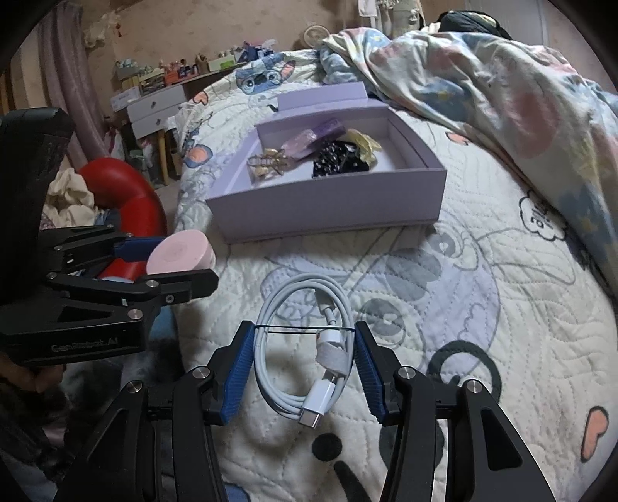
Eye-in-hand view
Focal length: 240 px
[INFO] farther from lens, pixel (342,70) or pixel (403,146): Pixel (342,70)
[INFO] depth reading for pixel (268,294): 0.20 m
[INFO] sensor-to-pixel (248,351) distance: 0.10 m
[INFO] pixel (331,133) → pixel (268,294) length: 0.25 m
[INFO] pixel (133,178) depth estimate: 0.68 m
